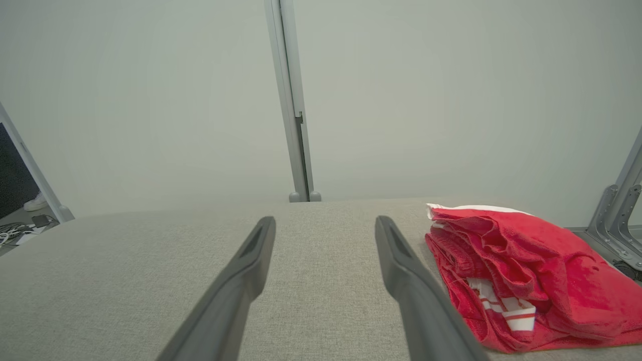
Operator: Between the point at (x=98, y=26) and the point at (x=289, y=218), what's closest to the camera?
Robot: point at (x=289, y=218)
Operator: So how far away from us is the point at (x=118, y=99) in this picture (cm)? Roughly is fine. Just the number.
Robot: 76
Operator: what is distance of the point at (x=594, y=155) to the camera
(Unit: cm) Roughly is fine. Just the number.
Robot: 71
